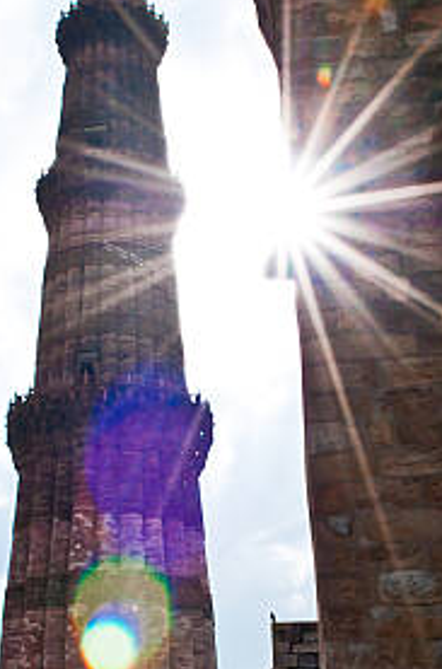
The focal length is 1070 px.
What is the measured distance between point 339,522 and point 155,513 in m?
19.8

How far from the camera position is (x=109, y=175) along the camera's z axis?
2802 centimetres

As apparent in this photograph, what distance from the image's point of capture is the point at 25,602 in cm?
2334

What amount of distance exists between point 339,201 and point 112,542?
18905 millimetres

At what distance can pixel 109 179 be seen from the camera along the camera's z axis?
27929 millimetres

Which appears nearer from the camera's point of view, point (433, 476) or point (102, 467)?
point (433, 476)

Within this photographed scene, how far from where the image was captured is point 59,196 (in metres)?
28.0

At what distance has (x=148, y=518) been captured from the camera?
78.7 ft

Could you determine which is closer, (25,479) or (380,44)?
(380,44)

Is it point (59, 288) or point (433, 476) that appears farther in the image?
point (59, 288)

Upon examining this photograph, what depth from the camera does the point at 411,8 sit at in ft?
19.4

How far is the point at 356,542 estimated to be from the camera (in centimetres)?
465

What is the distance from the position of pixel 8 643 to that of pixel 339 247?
65.2ft

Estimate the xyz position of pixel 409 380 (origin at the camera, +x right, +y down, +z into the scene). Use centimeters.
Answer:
(86, 22, 500)

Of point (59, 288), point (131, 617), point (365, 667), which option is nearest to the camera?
point (365, 667)

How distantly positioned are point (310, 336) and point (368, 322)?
0.28m

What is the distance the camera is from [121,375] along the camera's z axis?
82.7ft

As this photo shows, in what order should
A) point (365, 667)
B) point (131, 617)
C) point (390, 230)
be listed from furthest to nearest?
point (131, 617) > point (390, 230) > point (365, 667)

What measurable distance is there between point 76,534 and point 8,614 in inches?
95.6

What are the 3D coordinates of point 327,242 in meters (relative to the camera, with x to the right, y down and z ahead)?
(0.51, -0.44, 5.38)

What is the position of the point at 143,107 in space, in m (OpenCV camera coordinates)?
(-2.12, -6.03, 29.57)

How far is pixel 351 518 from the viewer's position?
4.71 m

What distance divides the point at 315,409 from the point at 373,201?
114 cm
